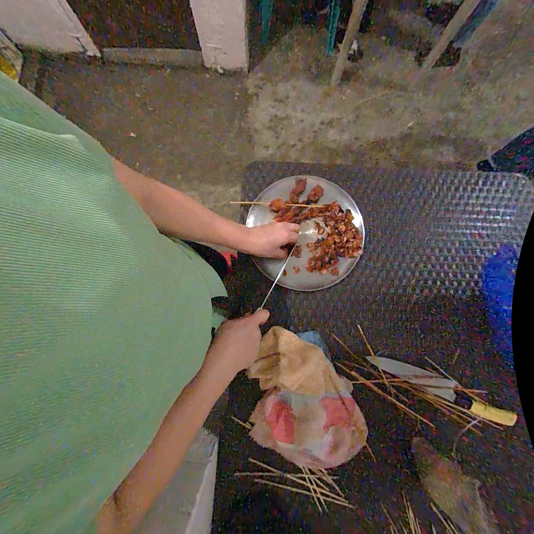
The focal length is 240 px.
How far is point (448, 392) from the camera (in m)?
0.499
